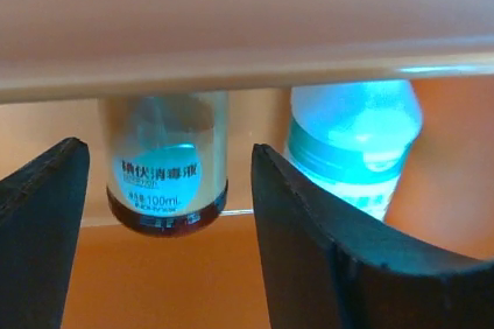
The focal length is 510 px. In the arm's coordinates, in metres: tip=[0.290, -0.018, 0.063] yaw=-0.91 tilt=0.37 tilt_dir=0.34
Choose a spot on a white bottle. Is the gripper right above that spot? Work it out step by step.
White bottle: at (355, 123)
Going straight down, the gripper lands at: (166, 151)
Error right in the picture ≈ 0.065 m
Error up in the picture ≈ -0.004 m
Picture right, in the arm's axes = (cos(yaw), sin(yaw)) = (cos(-0.91), sin(-0.91)) = (0.614, -0.790)
Picture up, in the arm's axes = (-sin(yaw), cos(yaw)) = (0.790, 0.614)
Move = error right * picture right + error up * picture up = 0.065 * (0.614, -0.790) + (-0.004) * (0.790, 0.614) = (0.037, -0.054) m
New position = tip + move = (0.290, -0.018) + (0.037, -0.054) = (0.327, -0.072) m
Distance to move = sqrt(0.037^2 + (-0.054)^2) = 0.065 m
Lined up (within 0.02 m)? 0.065 >= 0.02, so no
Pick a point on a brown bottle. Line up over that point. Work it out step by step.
Brown bottle: at (163, 128)
Going straight down, the gripper lands at: (166, 151)
Error right in the picture ≈ -0.002 m
Error up in the picture ≈ 0.022 m
Picture right, in the arm's axes = (cos(yaw), sin(yaw)) = (cos(-0.91), sin(-0.91)) = (0.614, -0.790)
Picture up, in the arm's axes = (-sin(yaw), cos(yaw)) = (0.790, 0.614)
Move = error right * picture right + error up * picture up = -0.002 * (0.614, -0.790) + 0.022 * (0.790, 0.614) = (0.016, 0.015) m
New position = tip + move = (0.290, -0.018) + (0.016, 0.015) = (0.306, -0.003) m
Distance to move = sqrt(0.016^2 + 0.015^2) = 0.022 m
Lined up before moving (within 0.02 m)? 0.022 >= 0.02, so no
